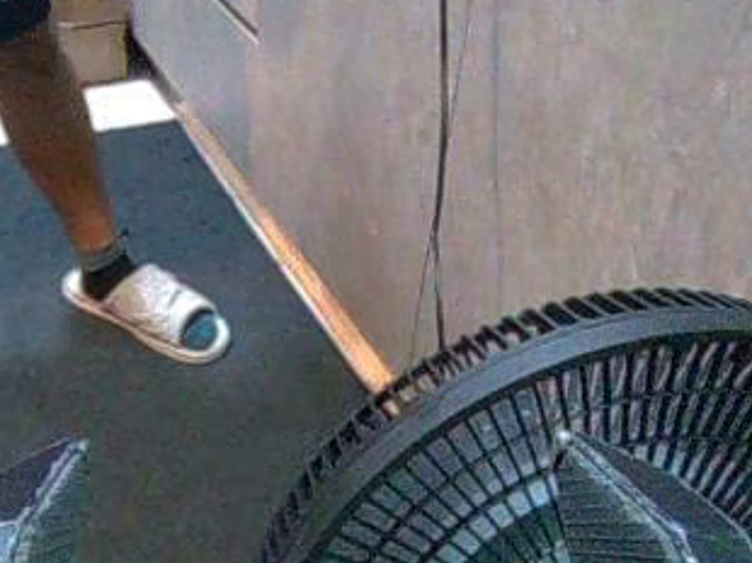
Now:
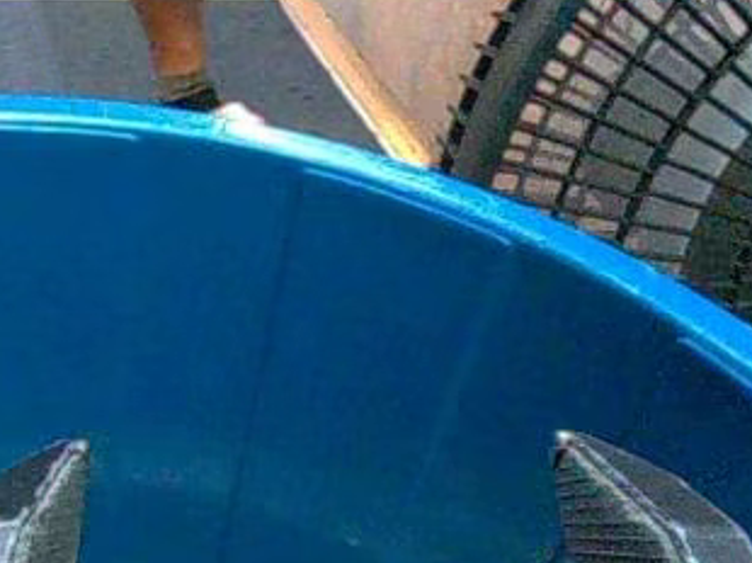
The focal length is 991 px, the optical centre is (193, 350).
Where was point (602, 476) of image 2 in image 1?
on the gripper
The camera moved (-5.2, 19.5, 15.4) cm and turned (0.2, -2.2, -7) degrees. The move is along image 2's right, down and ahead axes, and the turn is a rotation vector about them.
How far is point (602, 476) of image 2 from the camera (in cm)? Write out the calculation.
Match in image 1: it moves with the camera, so can't triangulate
Depth ≈ 10.1 cm
